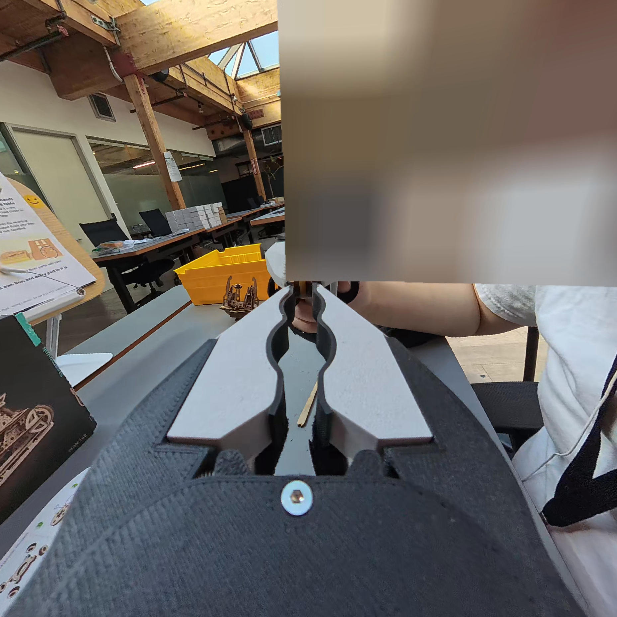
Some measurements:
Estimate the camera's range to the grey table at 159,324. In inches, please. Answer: 25.0 in
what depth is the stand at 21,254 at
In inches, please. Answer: 16.3 in
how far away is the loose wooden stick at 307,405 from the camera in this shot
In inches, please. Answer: 12.4 in
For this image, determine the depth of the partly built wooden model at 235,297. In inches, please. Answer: 21.9 in
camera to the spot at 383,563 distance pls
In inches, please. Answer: 1.7 in
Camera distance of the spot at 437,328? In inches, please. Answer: 15.0 in
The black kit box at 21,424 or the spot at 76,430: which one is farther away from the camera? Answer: The spot at 76,430
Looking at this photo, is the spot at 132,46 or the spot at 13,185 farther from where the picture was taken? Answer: The spot at 132,46
